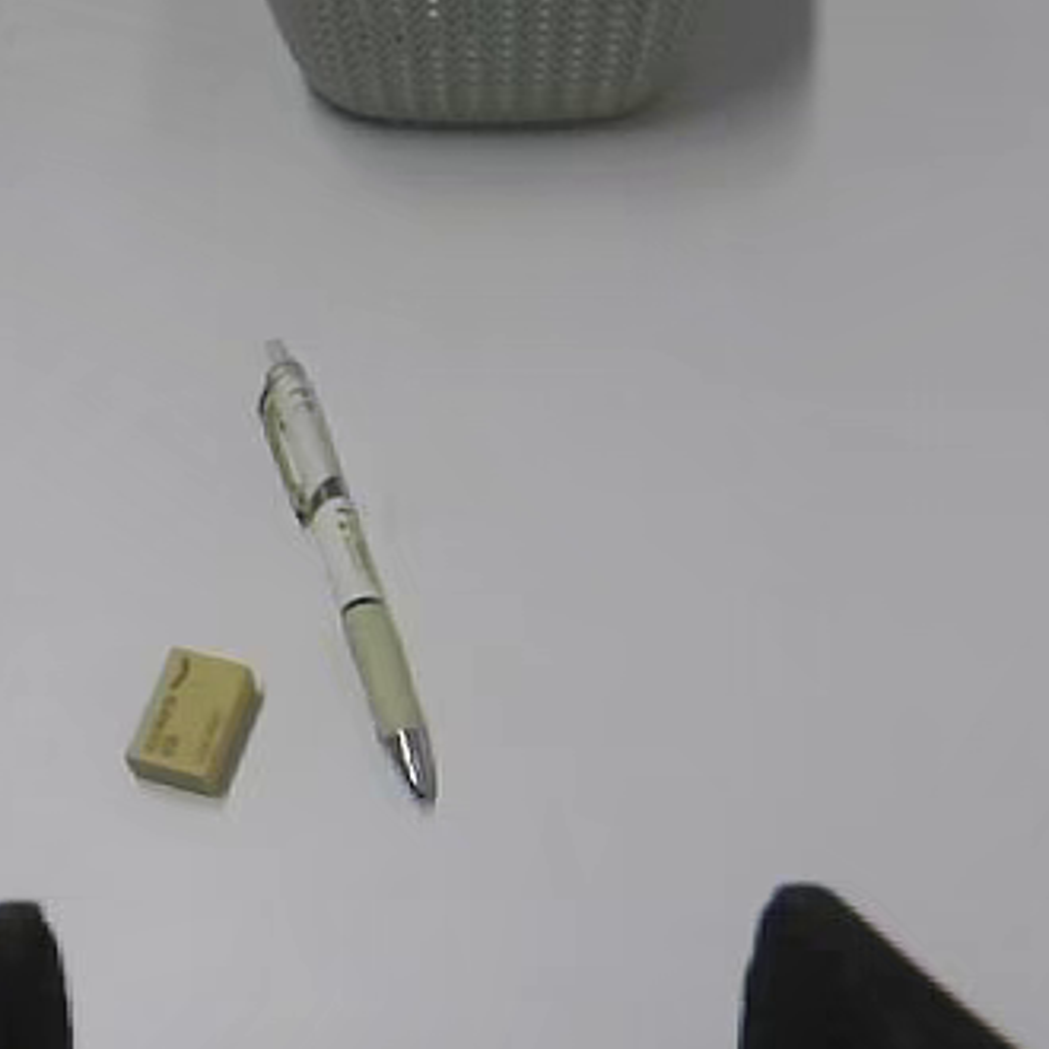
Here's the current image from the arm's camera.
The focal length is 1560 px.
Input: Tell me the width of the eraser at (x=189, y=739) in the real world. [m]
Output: 0.024m.
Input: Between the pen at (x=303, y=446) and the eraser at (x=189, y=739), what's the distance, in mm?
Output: 93mm.
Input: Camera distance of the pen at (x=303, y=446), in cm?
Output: 41.6cm.
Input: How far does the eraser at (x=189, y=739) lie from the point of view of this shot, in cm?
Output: 36.9cm.
